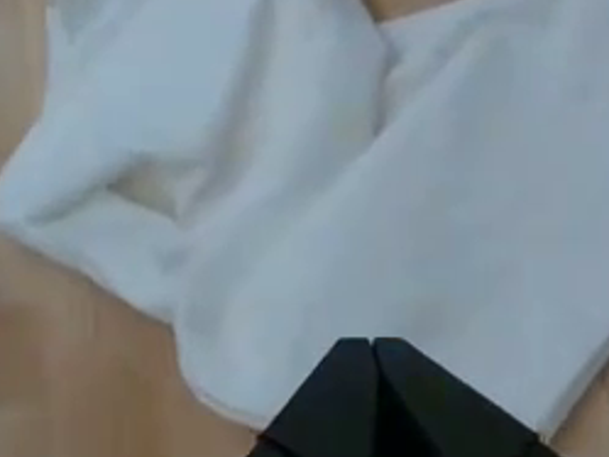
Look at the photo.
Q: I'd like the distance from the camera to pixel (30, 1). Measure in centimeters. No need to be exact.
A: 42 cm or so.
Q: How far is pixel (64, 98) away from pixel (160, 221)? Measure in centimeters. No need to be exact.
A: I get 9 cm.
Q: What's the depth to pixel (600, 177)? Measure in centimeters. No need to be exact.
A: The camera is 19 cm from pixel (600, 177).
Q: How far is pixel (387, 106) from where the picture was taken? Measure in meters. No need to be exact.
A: That's 0.23 m.
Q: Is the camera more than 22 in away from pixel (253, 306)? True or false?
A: false
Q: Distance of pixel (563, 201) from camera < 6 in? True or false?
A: false
